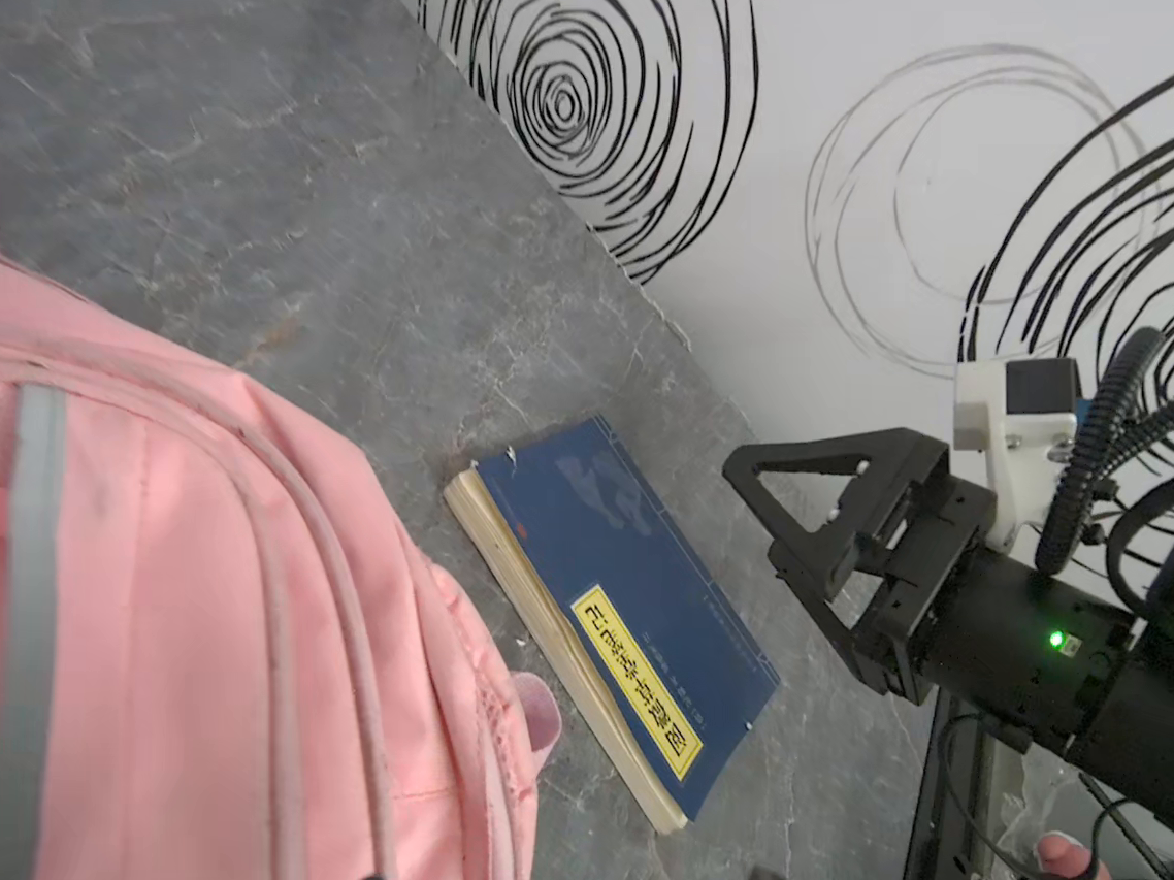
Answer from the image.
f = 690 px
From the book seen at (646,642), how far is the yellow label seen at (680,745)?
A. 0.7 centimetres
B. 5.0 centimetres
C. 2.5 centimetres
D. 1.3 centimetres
B.
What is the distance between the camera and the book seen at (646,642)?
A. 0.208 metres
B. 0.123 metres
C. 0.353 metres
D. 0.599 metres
C.
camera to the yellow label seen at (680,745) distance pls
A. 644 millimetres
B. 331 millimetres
B.
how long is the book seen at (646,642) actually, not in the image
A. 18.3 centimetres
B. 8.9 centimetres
A.
